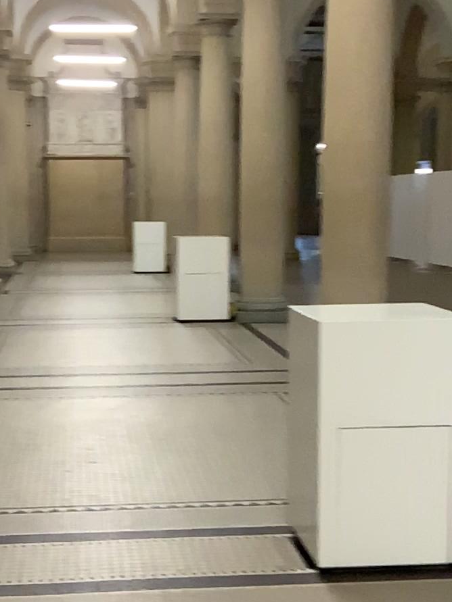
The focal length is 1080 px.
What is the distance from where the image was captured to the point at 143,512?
4.76 meters

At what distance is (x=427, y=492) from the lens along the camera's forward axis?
4233 millimetres

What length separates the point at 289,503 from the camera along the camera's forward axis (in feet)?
15.7

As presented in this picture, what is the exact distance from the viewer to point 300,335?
175 inches

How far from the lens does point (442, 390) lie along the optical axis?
13.8 ft

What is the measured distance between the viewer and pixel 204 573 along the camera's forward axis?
4199mm

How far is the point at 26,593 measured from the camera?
3.93 m
